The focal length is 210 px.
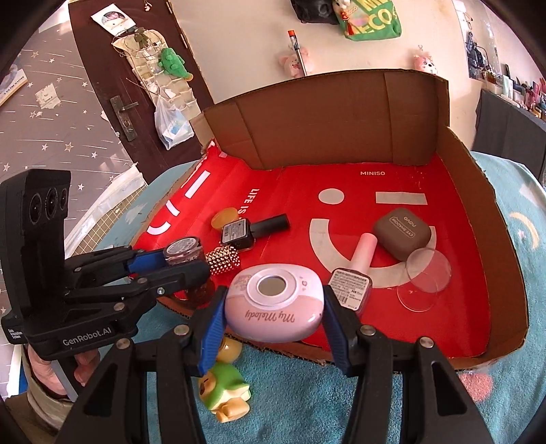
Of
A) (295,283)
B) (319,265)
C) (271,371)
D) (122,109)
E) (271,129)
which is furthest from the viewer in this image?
(122,109)

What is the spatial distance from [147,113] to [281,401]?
120.3 centimetres

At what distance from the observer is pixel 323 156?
0.29 m

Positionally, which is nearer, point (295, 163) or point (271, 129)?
point (271, 129)

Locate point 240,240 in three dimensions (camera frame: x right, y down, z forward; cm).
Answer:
(-3.5, 0.4, 21.6)

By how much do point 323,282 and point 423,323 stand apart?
93 mm

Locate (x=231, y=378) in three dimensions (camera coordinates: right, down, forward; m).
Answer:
(-0.029, 0.096, 0.117)

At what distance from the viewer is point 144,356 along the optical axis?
61 millimetres

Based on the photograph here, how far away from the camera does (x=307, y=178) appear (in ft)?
0.94

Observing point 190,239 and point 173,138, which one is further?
point 173,138

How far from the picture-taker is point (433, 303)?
125mm

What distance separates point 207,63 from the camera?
1.00 metres

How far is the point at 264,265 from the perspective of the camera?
4.38 inches

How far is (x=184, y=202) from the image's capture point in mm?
282

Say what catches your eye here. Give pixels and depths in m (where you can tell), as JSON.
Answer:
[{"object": "clear disc", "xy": [428, 265]}, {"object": "teal cover", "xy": [495, 403]}, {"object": "pink nail polish bottle", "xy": [355, 273], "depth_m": 0.149}]

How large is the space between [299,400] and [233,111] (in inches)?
14.04

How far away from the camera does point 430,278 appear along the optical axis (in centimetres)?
11.3

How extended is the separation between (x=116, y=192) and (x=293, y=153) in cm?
77.8
